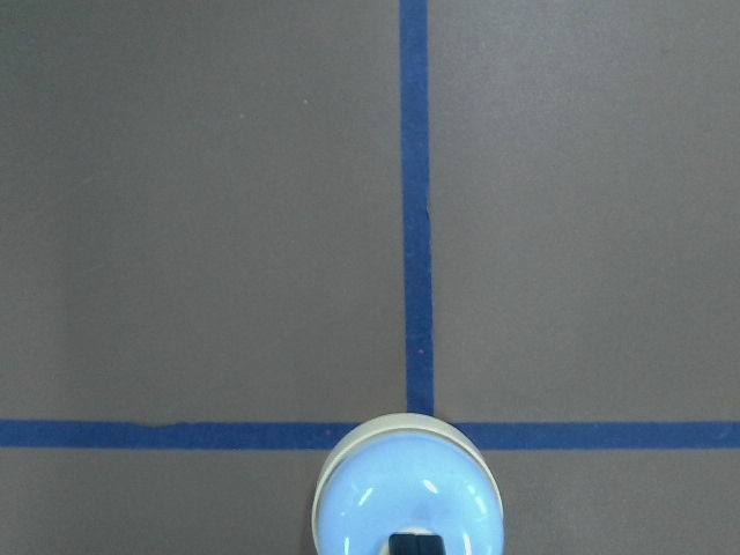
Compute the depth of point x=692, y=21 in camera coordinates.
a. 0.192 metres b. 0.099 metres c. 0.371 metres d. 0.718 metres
a.
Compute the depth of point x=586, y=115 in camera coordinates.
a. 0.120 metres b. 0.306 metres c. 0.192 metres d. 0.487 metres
c.
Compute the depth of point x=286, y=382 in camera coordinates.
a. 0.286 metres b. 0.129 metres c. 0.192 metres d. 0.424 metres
c.
